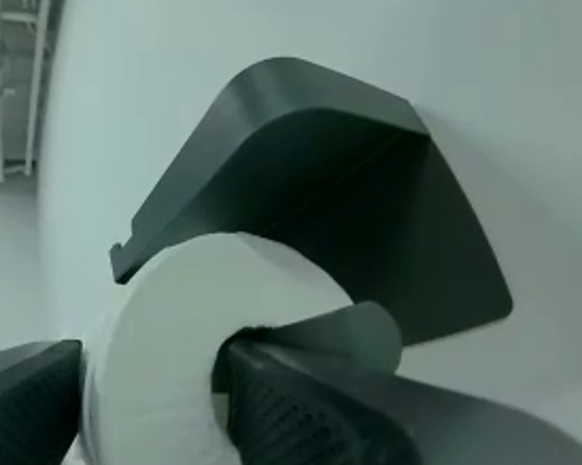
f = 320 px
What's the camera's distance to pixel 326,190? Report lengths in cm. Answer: 17.6 centimeters
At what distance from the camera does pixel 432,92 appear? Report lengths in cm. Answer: 14.7 centimeters
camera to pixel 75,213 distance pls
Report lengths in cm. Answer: 72.0 centimeters
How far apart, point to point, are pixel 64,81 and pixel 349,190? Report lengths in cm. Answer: 114.9 centimeters
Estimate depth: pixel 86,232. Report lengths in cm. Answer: 62.6 centimeters
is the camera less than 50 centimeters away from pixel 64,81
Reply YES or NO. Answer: NO
